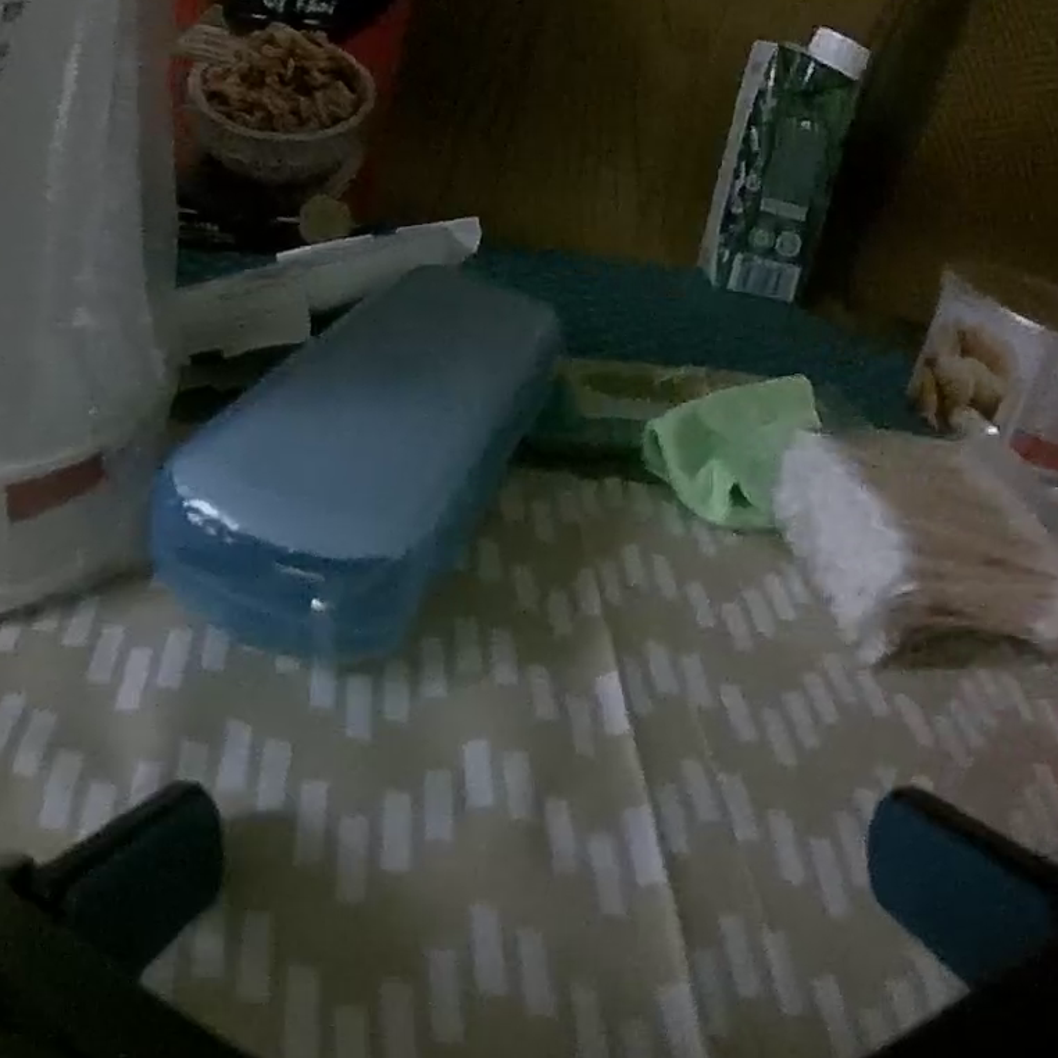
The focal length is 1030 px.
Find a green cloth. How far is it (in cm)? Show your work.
Pixel: (714, 446)
Edge pixels: (721, 390), (748, 528)
Size in the image = √((748 - 721)² + (528 - 390)²) = 141 px
True size ≈ 3.6 cm
Depth = focal length × true size / size in the image = 1030 × 3.6 / 141 = 26.3 cm
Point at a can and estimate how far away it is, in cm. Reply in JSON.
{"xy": [1022, 357], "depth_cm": 31.6}
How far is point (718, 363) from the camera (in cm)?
35.8
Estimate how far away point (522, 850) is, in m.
0.16
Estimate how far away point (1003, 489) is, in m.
0.25
